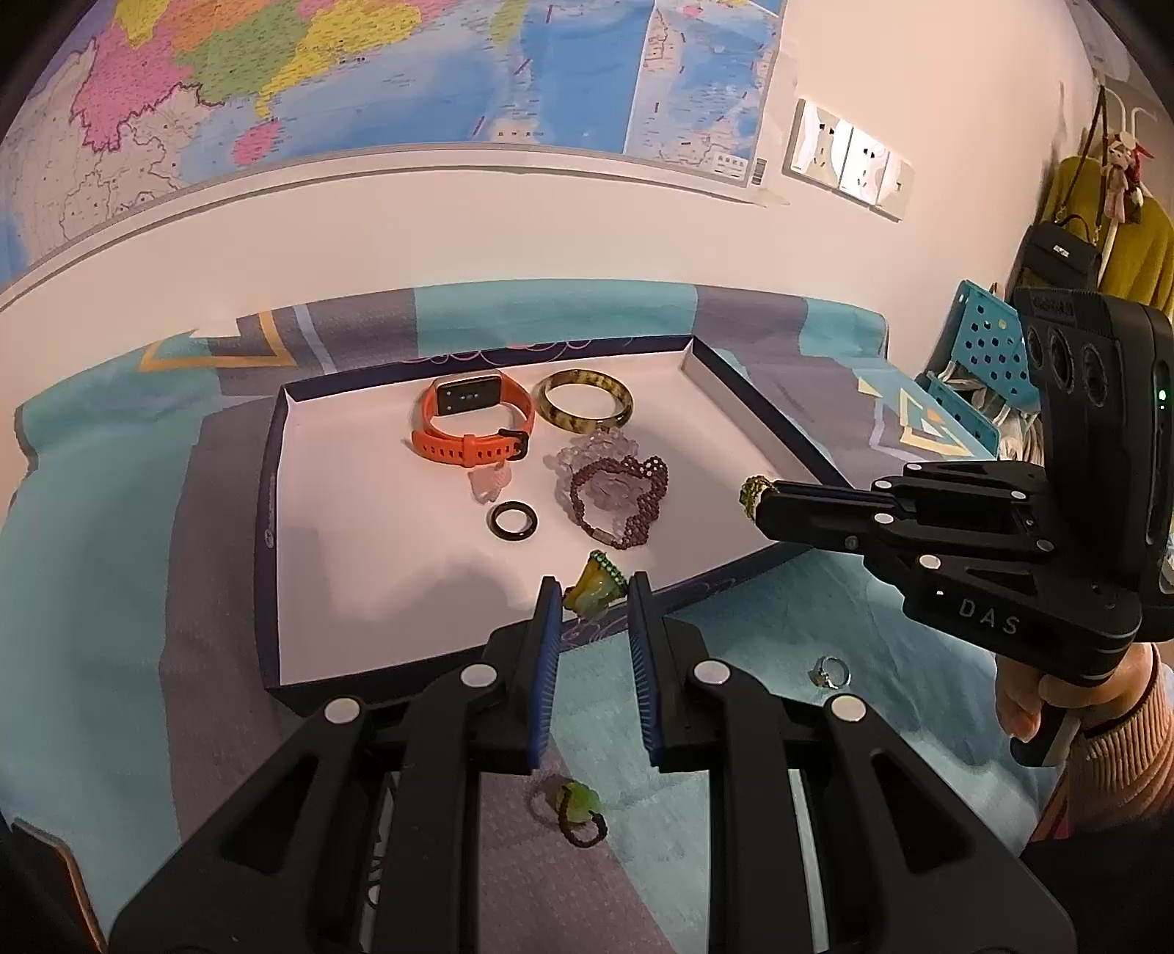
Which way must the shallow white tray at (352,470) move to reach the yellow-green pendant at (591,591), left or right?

Right.

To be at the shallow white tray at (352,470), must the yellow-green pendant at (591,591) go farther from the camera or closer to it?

Farther.

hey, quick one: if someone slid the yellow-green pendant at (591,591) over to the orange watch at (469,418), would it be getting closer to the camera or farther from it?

Farther.

